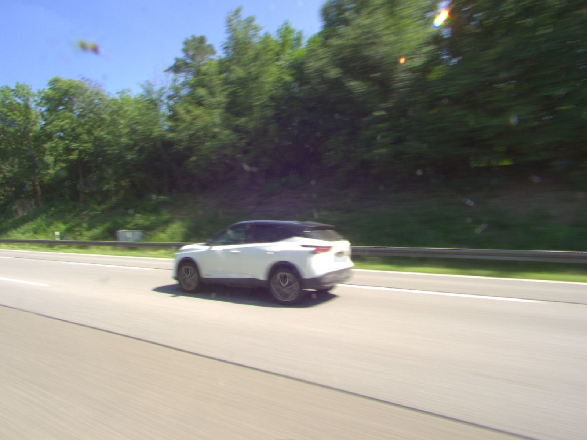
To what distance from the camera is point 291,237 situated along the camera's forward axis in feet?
22.9

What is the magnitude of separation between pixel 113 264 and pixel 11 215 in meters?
41.5

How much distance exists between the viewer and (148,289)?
8.65 m

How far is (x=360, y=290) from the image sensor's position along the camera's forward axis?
630 cm

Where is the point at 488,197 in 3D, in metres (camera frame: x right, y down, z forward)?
(9.44, -1.05, 17.72)

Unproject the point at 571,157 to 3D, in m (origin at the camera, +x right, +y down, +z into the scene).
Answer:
(12.40, -2.66, 16.47)

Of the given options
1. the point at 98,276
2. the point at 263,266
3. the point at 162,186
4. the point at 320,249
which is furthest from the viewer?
the point at 162,186

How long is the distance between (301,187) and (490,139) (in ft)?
37.8

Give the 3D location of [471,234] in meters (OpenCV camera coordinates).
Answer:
(7.51, 0.61, 15.43)

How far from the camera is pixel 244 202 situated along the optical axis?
26116mm

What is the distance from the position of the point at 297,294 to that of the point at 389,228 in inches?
406

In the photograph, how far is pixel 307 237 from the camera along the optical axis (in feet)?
22.7

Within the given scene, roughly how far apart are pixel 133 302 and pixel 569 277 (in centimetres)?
1135

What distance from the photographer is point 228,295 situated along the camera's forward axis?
7.80 metres

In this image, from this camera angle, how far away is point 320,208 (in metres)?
21.8

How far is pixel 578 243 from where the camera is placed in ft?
43.9

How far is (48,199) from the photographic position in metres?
44.5

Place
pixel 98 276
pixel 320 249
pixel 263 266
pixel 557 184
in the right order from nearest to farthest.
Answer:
pixel 320 249
pixel 263 266
pixel 98 276
pixel 557 184

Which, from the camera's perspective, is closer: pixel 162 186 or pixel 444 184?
pixel 444 184

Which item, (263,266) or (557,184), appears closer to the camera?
(263,266)

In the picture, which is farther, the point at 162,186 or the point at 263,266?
the point at 162,186

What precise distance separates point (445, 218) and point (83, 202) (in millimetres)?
38130

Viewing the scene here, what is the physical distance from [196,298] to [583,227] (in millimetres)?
14890
